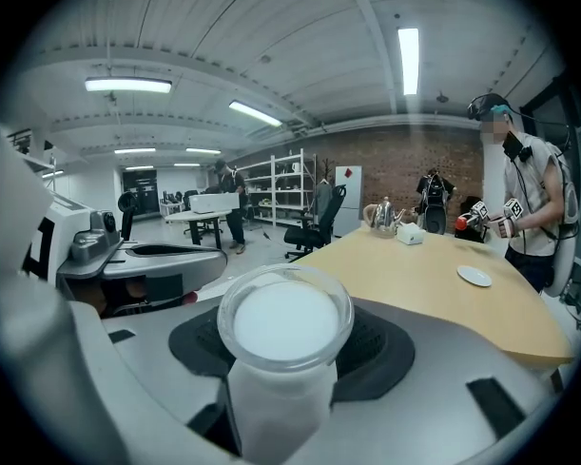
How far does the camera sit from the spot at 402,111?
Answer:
About 1.93 m
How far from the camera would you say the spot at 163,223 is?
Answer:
About 4.48 m
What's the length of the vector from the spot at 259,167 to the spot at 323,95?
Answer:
About 2.90 m
